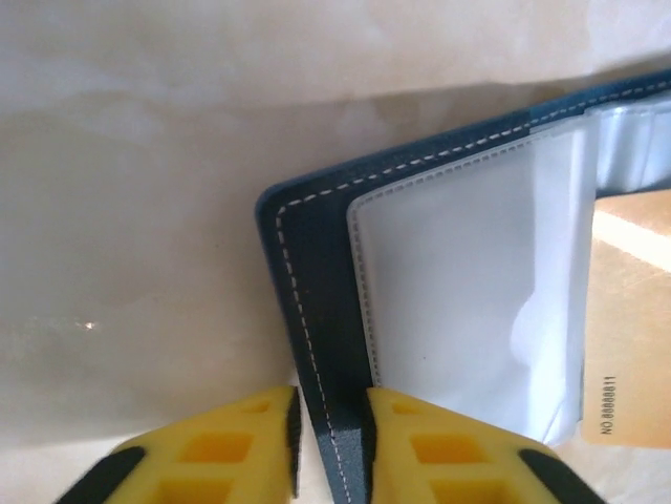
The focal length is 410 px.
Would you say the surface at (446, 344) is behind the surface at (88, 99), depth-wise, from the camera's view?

Yes

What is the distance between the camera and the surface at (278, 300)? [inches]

The depth at the surface at (278, 300) is 3.4 inches.

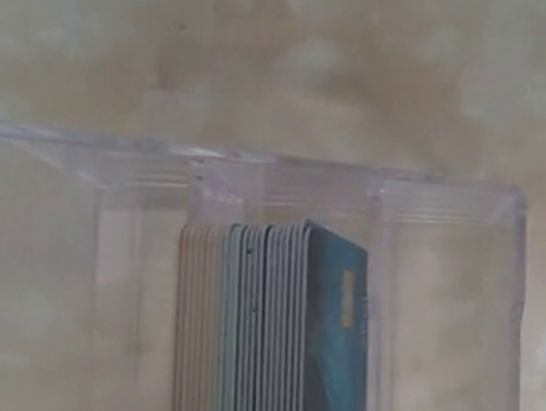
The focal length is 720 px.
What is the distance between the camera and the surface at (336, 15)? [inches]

The depth at the surface at (336, 15) is 7.5 inches.

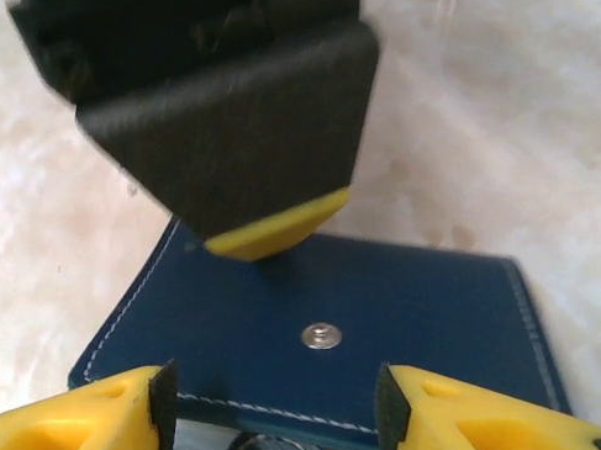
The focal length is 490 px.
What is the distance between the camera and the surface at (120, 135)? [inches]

The depth at the surface at (120, 135) is 3.4 inches.

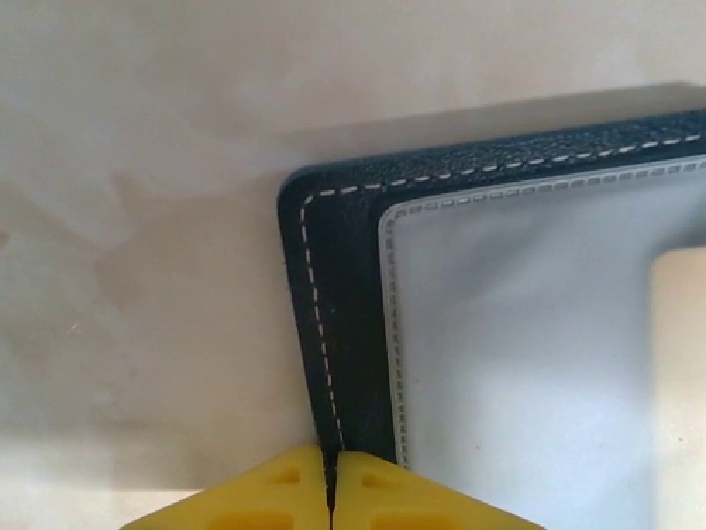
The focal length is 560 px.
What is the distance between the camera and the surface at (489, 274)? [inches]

The depth at the surface at (489, 274) is 3.3 inches.

